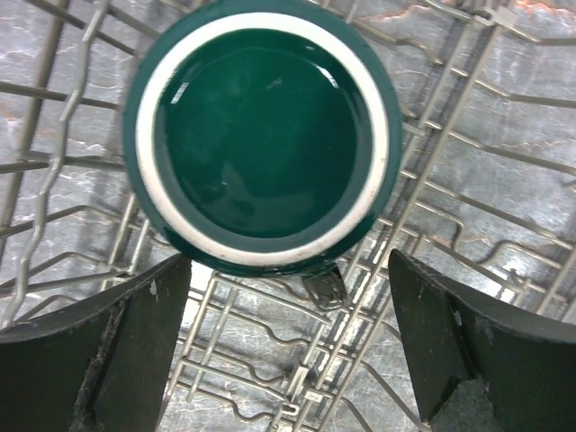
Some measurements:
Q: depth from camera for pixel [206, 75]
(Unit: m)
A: 0.095m
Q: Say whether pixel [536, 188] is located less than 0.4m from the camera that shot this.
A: Yes
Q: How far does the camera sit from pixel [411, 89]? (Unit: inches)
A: 7.3in
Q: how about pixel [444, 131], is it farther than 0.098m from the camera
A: Yes
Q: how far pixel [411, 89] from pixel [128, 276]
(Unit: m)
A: 0.189m
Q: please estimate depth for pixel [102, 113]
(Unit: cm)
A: 18.7cm
